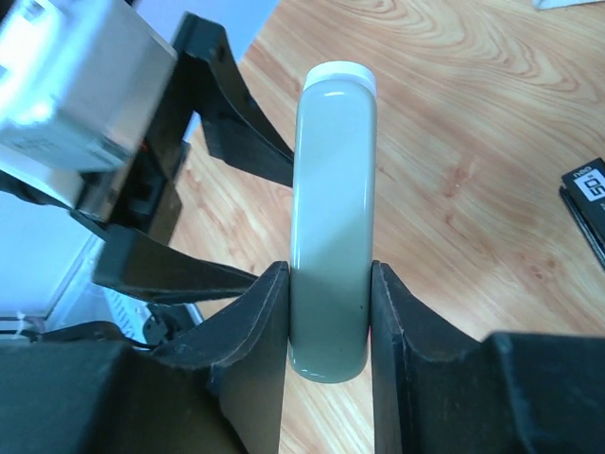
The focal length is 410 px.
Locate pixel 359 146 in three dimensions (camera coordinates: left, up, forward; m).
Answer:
(-0.019, 0.026, 0.130)

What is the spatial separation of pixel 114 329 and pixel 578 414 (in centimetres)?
40.5

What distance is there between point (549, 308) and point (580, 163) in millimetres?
100

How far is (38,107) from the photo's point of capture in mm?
102

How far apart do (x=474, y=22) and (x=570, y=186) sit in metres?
0.17

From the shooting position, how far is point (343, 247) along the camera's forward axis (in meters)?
0.13

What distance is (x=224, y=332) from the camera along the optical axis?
85 millimetres

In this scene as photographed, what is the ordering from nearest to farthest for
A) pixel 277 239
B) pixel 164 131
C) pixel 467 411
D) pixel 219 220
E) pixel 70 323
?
pixel 467 411 < pixel 164 131 < pixel 277 239 < pixel 219 220 < pixel 70 323

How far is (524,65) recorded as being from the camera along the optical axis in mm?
294

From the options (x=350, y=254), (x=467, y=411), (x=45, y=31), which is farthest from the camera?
(x=350, y=254)

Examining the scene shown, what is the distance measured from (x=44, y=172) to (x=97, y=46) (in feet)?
0.17

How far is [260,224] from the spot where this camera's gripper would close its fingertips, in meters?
0.29

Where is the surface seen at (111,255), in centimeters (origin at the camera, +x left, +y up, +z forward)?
(6.7, -1.0, 14.6)

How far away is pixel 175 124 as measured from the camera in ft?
0.62

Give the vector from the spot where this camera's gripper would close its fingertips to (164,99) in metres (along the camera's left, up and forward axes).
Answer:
(0.059, 0.068, 0.017)

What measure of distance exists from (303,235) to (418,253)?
0.680ft

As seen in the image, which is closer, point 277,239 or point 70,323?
point 277,239

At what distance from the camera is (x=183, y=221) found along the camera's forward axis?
51.3 cm

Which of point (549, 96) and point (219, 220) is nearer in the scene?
point (549, 96)

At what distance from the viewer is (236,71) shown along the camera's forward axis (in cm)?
19.5

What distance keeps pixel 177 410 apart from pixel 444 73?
35.0 centimetres

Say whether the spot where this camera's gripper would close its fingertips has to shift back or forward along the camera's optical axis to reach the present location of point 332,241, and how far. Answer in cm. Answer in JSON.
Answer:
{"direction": "back", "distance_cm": 1.8}

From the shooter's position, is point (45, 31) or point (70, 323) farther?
point (70, 323)

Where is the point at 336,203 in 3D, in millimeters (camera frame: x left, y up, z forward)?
(-11, 8, 131)

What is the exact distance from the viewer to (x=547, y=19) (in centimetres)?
28.9

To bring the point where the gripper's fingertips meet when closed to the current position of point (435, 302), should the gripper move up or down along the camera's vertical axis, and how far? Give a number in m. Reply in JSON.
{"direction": "down", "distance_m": 0.040}

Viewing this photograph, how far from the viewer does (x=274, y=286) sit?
0.388 feet
